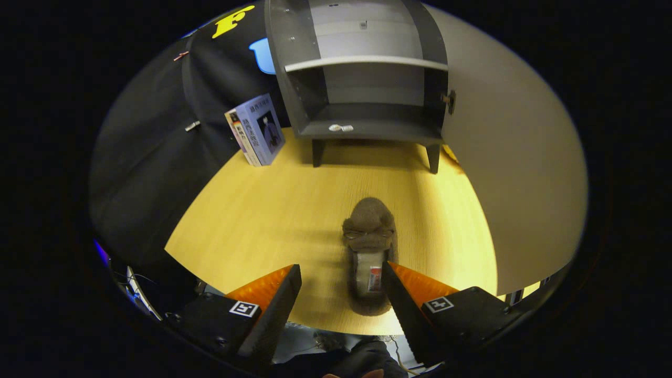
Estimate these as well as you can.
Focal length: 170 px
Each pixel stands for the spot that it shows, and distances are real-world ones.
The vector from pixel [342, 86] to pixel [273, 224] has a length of 57.4 cm.
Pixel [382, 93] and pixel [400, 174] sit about 36.1 cm from each other.
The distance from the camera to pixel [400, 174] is 42.0 cm.
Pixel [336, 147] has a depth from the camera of 57.3 cm.
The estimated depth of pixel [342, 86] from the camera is 50.8 cm.
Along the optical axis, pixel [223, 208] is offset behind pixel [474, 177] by 24.8 cm.
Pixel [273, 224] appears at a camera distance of 37.6 cm.
